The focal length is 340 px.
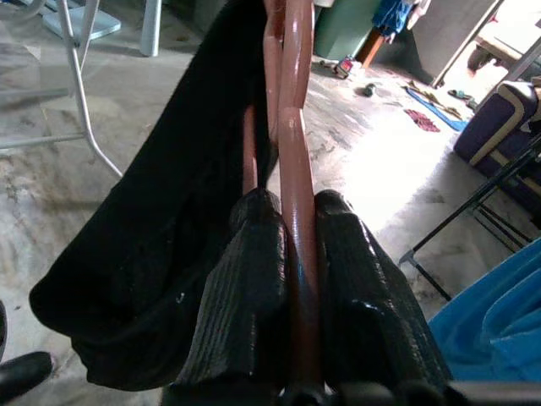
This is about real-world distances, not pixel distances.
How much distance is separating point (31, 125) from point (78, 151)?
0.177 meters

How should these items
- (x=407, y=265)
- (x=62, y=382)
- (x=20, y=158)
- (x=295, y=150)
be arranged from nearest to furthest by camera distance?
(x=295, y=150), (x=62, y=382), (x=20, y=158), (x=407, y=265)

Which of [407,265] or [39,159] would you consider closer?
[39,159]

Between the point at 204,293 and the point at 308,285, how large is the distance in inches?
0.79

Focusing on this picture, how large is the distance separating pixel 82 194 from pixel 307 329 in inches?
43.26

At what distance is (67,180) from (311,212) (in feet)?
3.725

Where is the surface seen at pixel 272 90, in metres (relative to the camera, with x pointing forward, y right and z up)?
(0.111, 0.001, 0.035)

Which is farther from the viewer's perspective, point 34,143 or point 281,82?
point 34,143

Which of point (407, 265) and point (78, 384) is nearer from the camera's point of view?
point (78, 384)

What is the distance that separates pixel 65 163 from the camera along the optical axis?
3.501 feet

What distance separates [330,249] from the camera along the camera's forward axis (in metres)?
0.068

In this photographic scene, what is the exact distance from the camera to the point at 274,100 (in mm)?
109

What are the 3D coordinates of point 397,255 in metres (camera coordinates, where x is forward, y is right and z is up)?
(1.334, 0.499, -0.222)

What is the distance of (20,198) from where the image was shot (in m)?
0.940

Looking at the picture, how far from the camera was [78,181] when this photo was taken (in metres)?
1.038

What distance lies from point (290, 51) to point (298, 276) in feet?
0.215

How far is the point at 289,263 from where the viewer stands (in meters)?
0.070

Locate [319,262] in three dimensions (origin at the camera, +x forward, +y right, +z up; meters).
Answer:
(0.070, 0.010, -0.013)

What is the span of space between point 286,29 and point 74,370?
0.856m

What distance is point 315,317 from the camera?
0.066 metres

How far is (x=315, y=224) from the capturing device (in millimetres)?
77

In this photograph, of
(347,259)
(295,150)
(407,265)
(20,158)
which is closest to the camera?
(347,259)

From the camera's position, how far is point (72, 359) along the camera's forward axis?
73.6 cm
